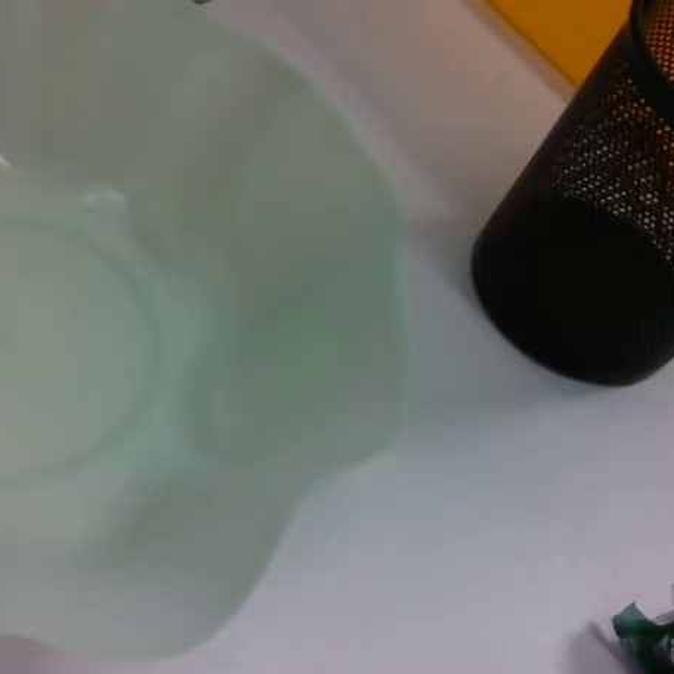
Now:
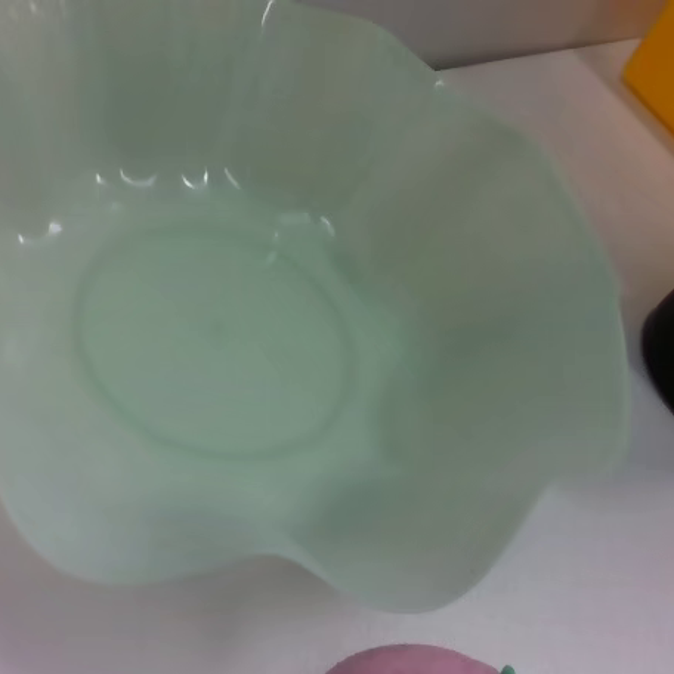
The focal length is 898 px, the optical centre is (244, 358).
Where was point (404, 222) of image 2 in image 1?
[198, 183]
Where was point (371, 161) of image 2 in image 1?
[154, 122]
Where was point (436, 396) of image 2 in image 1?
[246, 370]
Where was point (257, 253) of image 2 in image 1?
[49, 240]
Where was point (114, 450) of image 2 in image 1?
out of view
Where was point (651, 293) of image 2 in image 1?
[480, 208]
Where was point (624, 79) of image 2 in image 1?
out of view
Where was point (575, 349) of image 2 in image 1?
[363, 310]
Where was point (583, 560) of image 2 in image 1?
[411, 513]
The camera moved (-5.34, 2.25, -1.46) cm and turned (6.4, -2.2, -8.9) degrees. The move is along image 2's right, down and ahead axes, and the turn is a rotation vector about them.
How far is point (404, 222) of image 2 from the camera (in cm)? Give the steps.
Match in image 1: (198, 183)
Lens distortion: small
Without the rotation = (198, 183) rotated by (-6.4, 2.2, 8.9) degrees = (252, 283)
Shift in x = 252 - 404 = -152 px
Pixels from centre = 252 - 244 = 8 px
Depth = (focal length * move right - pixels from centre * move ahead) / shift = (898 * (-5.34) - 8 * (-1.46)) / (-152) = (-4795.32 - (-11.68)) / (-152) = -4783.64 / (-152) = 31.5 cm
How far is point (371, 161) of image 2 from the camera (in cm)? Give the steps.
Match in image 1: (154, 122)
Lens distortion: small
Without the rotation = (154, 122) rotated by (-6.4, 2.2, 8.9) degrees = (219, 219)
Shift in x = 219 - 371 = -152 px
Pixels from centre = 219 - 244 = -25 px
Depth = (focal length * move right - pixels from centre * move ahead) / shift = (898 * (-5.34) - (-25) * (-1.46)) / (-152) = (-4795.32 - 36.5) / (-152) = -4831.82 / (-152) = 31.8 cm
